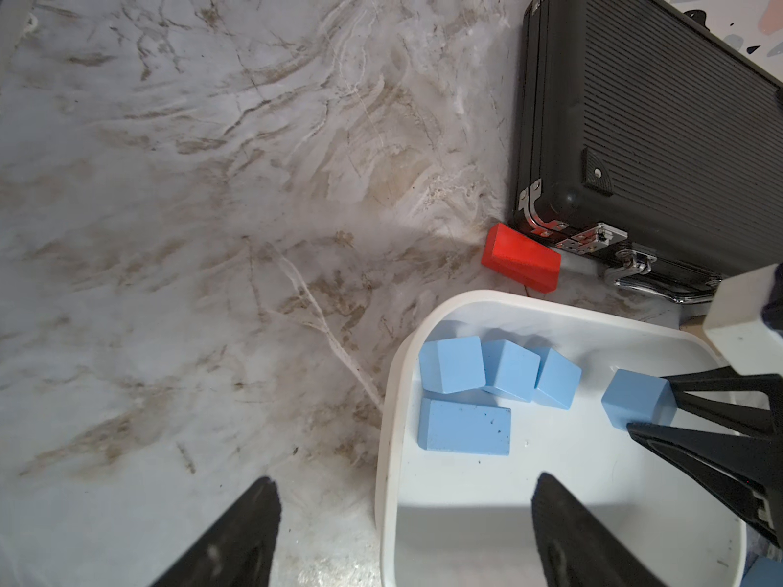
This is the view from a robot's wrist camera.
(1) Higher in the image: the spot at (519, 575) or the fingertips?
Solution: the fingertips
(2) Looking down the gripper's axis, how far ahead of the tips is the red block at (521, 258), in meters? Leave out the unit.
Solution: 0.170
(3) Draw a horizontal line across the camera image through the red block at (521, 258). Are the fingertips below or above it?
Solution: below
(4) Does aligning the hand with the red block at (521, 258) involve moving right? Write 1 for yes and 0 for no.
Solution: 1
